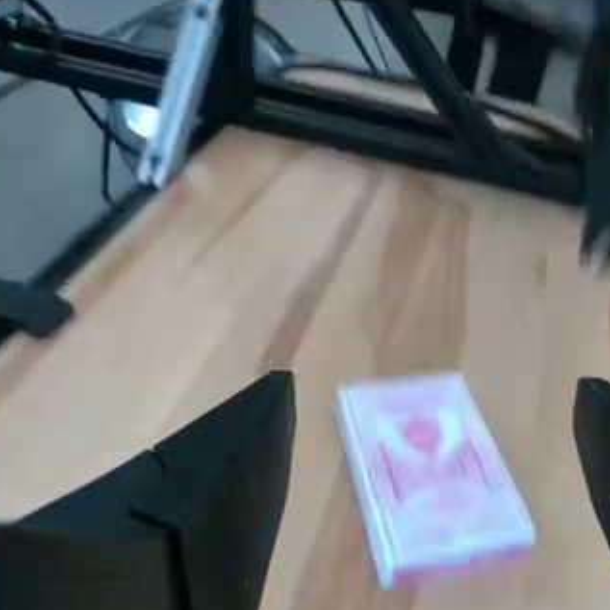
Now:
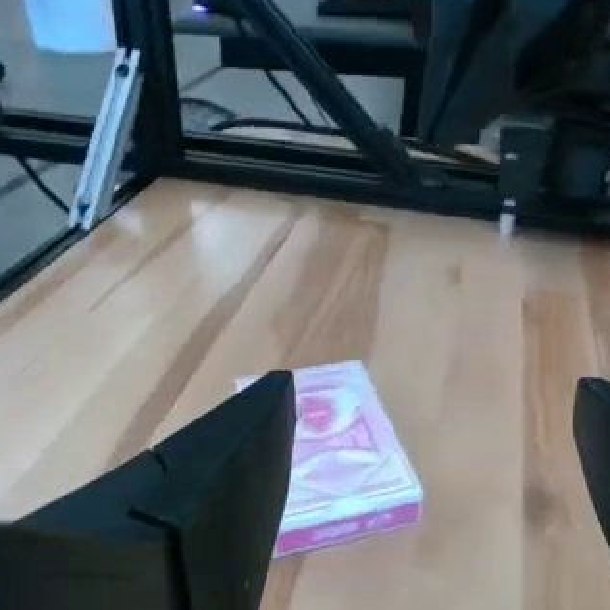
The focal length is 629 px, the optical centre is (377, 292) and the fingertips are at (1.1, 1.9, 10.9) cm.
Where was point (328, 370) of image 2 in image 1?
[427, 383]
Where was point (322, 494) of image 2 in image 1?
[436, 531]
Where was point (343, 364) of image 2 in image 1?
[442, 377]
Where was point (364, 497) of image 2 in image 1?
[479, 536]
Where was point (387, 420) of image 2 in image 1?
[495, 449]
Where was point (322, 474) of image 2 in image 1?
[435, 507]
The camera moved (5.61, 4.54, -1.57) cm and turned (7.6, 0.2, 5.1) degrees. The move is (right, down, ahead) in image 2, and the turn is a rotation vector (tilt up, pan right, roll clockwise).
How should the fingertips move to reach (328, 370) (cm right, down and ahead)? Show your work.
Same point in image 1: (427, 383)
Lens distortion: small
Corrected for the turn = (427, 383) rotated by (-7.6, -0.2, -5.1) degrees = (438, 465)
Disparity in x = 438 - 328 = 110 px
Pixels from centre = 438 - 377 = 61 px
Depth = (focal length * move right - pixels from centre * move ahead) / disparity = (629 * 5.61 - 61 * (-1.57)) / 110 = (3528.69 - (-95.77)) / 110 = 3624.46 / 110 = 32.9 cm
Right of the camera = (x - centre x) * depth / focal length = (328 - 377) * 32.9 / 629 = -2.6 cm
Down from the camera = (y - centre y) * depth / focal length = (370 - 292) * 32.9 / 629 = 4.1 cm
From the fingertips = (right, down, depth) - fingertips = (-2.6, 4.1, 32.9) - (1.1, 1.9, 10.9) = (-3.7, 2.2, 22.0) cm
Between the fingers? no
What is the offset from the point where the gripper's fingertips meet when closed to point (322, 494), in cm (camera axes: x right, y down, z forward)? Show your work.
Same point in image 1: (436, 531)
Lens distortion: small
Corrected for the turn = (436, 531) rotated by (-7.6, -0.2, -5.1) degrees = (464, 625)
Disparity in x = 464 - 322 = 142 px
Pixels from centre = 464 - 377 = 87 px
Depth = (focal length * move right - pixels from centre * move ahead) / disparity = (629 * 5.61 - 87 * (-1.57)) / 142 = (3528.69 - (-136.59)) / 142 = 3665.28 / 142 = 25.8 cm
Right of the camera = (x - centre x) * depth / focal length = (322 - 377) * 25.8 / 629 = -2.3 cm
Down from the camera = (y - centre y) * depth / focal length = (494 - 292) * 25.8 / 629 = 8.3 cm
From the fingertips = (right, down, depth) - fingertips = (-2.3, 8.3, 25.8) - (1.1, 1.9, 10.9) = (-3.4, 6.4, 14.9) cm
Between the fingers? no
